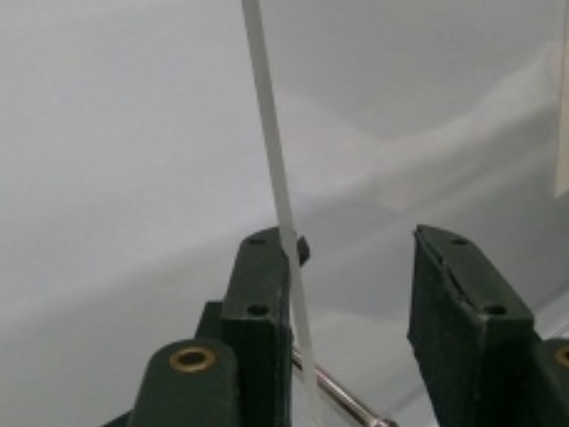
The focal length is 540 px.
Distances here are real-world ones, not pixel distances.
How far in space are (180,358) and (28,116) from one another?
0.16 metres

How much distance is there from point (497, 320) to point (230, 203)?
130 millimetres

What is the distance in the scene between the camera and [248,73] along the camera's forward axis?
24.3 centimetres

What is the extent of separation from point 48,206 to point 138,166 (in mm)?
34

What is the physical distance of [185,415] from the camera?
0.06m

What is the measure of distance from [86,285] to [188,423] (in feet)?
0.38

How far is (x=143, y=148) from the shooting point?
0.668 ft

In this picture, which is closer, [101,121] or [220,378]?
[220,378]

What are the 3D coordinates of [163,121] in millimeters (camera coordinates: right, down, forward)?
(-47, -36, 215)

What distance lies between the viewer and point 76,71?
223 millimetres

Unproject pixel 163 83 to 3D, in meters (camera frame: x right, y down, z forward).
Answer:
(-0.050, -0.053, 0.228)

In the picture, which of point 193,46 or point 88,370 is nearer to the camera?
point 88,370

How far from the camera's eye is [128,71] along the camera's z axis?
229mm

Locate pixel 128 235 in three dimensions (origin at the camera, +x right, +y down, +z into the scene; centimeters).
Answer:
(-5.1, 0.8, 17.9)

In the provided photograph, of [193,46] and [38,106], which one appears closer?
[38,106]

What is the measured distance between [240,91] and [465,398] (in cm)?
18.0

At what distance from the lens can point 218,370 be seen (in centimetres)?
7.0

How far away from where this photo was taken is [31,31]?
23.5 centimetres

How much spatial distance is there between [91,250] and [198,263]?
0.03 metres

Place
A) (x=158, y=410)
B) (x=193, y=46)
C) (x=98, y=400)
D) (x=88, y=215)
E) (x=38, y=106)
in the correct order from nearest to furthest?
(x=158, y=410)
(x=98, y=400)
(x=88, y=215)
(x=38, y=106)
(x=193, y=46)

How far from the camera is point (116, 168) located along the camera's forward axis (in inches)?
7.70

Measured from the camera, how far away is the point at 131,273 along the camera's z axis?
0.557 ft

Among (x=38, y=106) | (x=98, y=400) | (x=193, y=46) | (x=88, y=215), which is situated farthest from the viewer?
(x=193, y=46)
